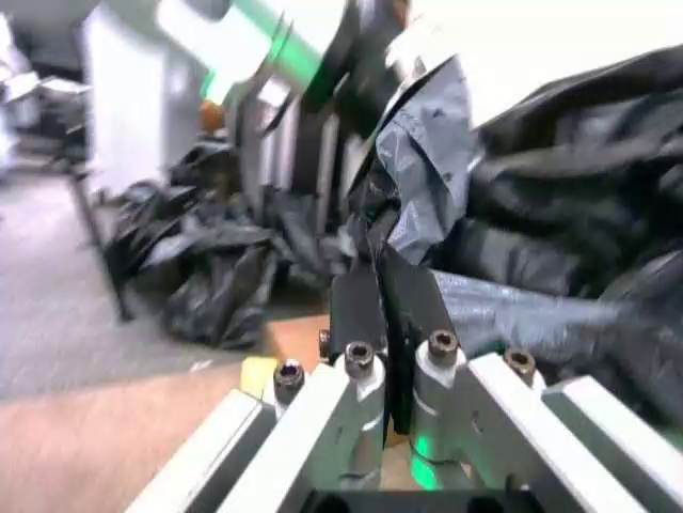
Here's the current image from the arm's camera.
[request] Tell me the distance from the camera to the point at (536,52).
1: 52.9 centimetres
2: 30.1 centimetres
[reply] 1
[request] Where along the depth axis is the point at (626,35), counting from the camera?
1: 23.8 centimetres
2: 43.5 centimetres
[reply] 2
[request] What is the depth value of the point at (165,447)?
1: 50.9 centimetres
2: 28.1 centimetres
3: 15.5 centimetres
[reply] 1
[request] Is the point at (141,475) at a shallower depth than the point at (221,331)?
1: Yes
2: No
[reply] 1
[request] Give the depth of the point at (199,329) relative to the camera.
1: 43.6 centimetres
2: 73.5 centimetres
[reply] 2
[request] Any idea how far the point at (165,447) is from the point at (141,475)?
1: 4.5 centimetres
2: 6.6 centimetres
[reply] 1
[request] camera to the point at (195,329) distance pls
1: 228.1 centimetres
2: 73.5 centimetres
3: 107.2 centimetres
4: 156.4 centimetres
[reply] 2
